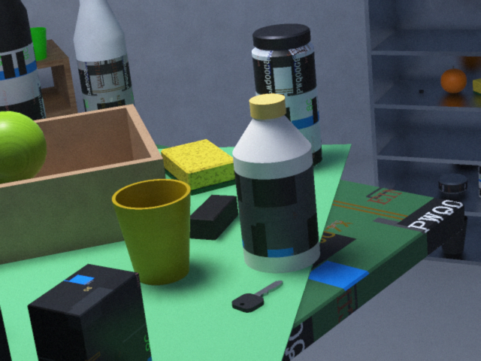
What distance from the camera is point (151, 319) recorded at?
0.803 m

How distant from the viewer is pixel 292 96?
1037 mm

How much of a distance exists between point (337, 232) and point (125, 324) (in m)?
0.298

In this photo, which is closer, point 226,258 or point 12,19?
point 226,258

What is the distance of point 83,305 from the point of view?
25.87 inches

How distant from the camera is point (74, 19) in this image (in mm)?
3224

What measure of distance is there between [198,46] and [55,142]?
233.2 centimetres

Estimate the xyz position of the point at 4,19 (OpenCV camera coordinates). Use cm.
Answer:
(-25.6, -17.4, 107.9)

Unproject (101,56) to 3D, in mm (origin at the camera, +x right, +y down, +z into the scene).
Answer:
(-161, -144, 1154)

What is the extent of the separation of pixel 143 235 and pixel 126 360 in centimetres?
16.2

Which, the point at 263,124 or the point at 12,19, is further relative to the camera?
the point at 12,19

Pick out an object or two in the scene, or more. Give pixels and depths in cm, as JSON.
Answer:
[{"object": "sponge", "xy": [199, 166], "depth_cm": 104.6}, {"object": "cup", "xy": [155, 229], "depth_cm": 83.1}]

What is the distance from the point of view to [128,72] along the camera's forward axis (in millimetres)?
1184

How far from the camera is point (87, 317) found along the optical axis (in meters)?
0.651

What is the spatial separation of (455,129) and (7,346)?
8.142 feet

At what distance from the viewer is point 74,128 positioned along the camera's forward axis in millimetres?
1102

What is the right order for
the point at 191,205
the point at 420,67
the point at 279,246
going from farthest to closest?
the point at 420,67 > the point at 191,205 > the point at 279,246

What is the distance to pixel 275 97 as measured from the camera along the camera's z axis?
837mm
